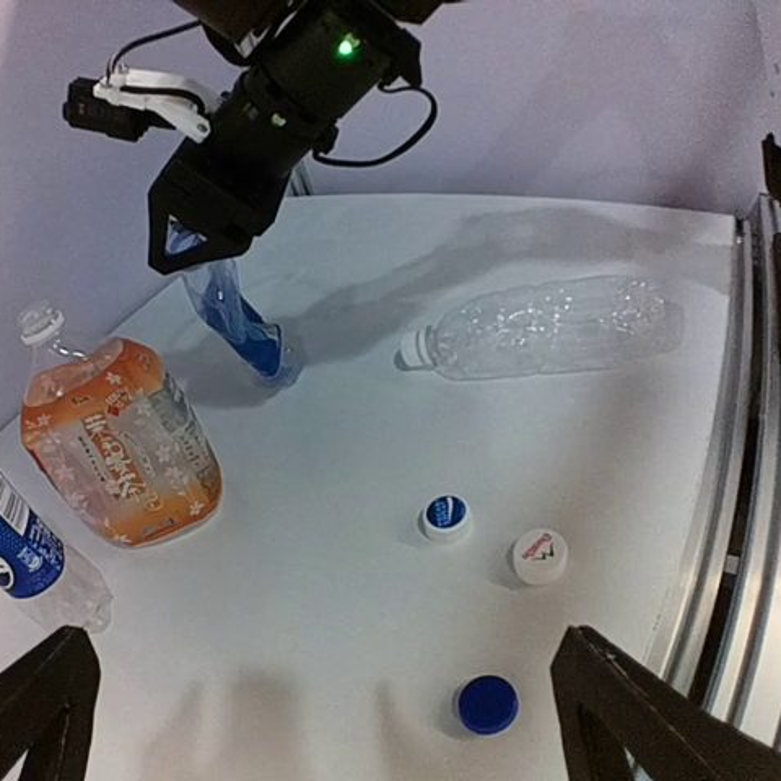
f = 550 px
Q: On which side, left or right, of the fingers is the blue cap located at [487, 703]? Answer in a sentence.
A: In this image, the blue cap located at [487, 703] sits on the gripper's right.
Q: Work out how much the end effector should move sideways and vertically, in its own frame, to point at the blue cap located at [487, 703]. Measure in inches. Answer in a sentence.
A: The sideways and vertical offset from the gripper's axis to the blue cap located at [487, 703] is 3.2 in to the right and 6.3 in down.
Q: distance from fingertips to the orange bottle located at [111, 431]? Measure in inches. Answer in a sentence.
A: The orange bottle located at [111, 431] is located 11.4 in from the end effector's fingertips.
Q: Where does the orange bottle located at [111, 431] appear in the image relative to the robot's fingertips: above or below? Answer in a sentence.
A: In the image, the orange bottle located at [111, 431] is above the robot's fingertips.
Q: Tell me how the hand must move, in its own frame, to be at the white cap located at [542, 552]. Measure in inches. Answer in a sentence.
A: The TCP reaches the white cap located at [542, 552] after a tool-frame translation of 4.9 in to the right, 4.8 in down and 6.3 in forward.
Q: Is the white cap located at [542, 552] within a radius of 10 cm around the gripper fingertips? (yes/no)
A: No
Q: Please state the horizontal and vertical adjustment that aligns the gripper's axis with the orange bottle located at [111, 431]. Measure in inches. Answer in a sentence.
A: To center the orange bottle located at [111, 431] on the tool axis, the gripper moves 5.5 in to the left and 3.5 in down.
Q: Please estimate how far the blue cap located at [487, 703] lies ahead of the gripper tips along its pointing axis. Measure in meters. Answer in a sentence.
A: The gripper's remaining advance to be level with the blue cap located at [487, 703] is 0.086 m.
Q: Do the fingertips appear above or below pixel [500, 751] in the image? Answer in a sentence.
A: The fingertips appear above pixel [500, 751] in the image.
